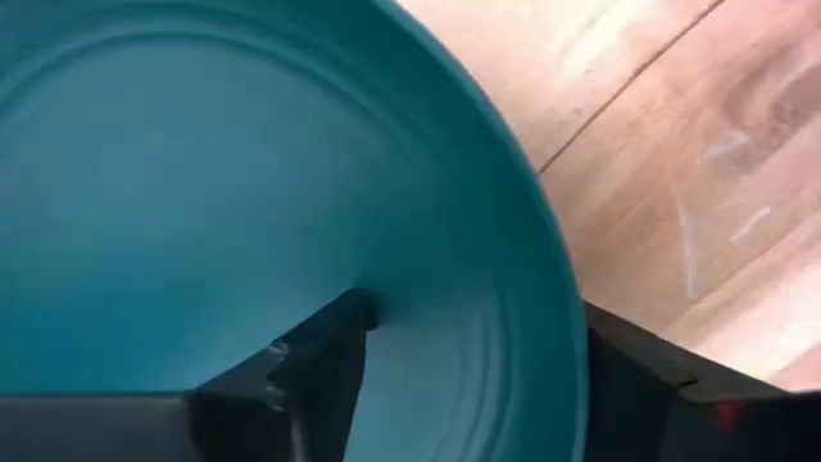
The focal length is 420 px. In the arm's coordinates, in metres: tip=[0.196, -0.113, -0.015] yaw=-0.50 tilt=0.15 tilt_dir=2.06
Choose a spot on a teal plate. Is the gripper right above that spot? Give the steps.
Teal plate: pixel (263, 161)
Going straight down, the gripper lands at: (452, 308)
Error right in the picture ≈ -0.047 m
Error up in the picture ≈ 0.038 m
Picture right, in the arm's axes = (cos(yaw), sin(yaw)) = (cos(-0.50), sin(-0.50)) = (0.878, -0.479)
Picture up, in the arm's axes = (-sin(yaw), cos(yaw)) = (0.479, 0.878)
Move = error right × picture right + error up × picture up = -0.047 × (0.878, -0.479) + 0.038 × (0.479, 0.878) = (-0.023, 0.056) m
Target = tip + move = (0.196, -0.113) + (-0.023, 0.056) = (0.173, -0.057) m
Distance to move = √((-0.023)² + 0.056²) = 0.061 m
Lined up (within 0.02 m)? 0.061 ≥ 0.02, so no
